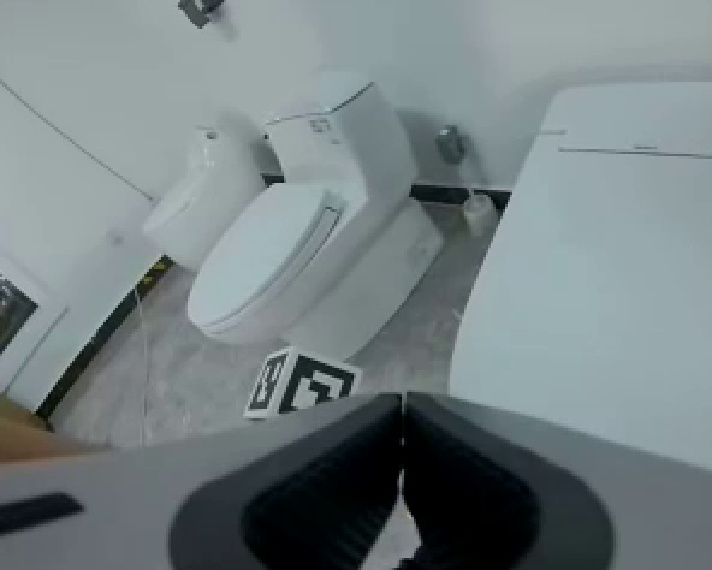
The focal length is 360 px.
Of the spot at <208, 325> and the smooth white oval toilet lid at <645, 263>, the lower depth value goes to the smooth white oval toilet lid at <645, 263>.
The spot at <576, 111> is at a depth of 51 cm.
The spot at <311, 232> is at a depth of 84 cm.
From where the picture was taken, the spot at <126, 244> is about 222 cm away.
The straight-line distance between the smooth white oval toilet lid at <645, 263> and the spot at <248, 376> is 134 cm.
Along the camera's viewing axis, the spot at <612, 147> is 43 cm out.
